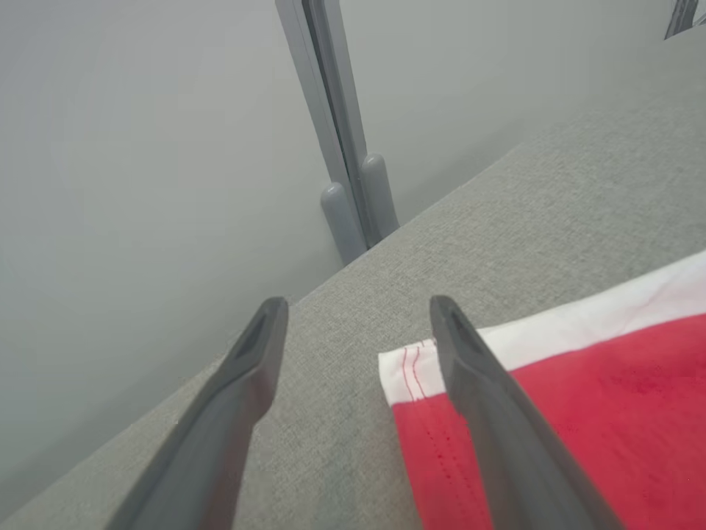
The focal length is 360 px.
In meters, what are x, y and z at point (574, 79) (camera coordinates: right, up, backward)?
(0.449, 0.374, -0.696)

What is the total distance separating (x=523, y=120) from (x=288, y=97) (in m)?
0.500

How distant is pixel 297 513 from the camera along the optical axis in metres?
0.134

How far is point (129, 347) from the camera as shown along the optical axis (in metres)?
0.414

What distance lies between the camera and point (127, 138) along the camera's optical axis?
312 mm

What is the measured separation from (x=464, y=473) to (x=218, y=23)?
370 millimetres

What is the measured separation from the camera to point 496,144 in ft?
2.186

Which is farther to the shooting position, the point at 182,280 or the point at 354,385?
the point at 182,280

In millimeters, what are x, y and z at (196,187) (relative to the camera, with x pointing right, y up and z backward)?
(-158, 79, -371)

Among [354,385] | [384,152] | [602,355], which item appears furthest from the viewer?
[384,152]

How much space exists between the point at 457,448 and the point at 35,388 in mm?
438

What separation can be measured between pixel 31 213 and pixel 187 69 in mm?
176

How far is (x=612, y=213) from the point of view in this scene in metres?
0.192

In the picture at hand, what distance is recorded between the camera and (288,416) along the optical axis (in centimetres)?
16.4

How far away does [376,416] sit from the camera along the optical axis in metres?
0.151

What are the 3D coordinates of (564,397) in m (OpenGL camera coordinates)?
(0.071, -0.044, -0.118)

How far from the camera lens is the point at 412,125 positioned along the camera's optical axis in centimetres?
52.4

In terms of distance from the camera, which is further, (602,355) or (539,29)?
(539,29)

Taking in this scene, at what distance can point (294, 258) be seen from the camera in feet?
1.655

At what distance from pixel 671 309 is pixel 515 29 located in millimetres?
572

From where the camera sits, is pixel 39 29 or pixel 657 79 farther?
pixel 657 79

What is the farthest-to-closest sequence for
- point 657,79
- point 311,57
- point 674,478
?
point 311,57, point 657,79, point 674,478

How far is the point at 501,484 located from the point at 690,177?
233 mm
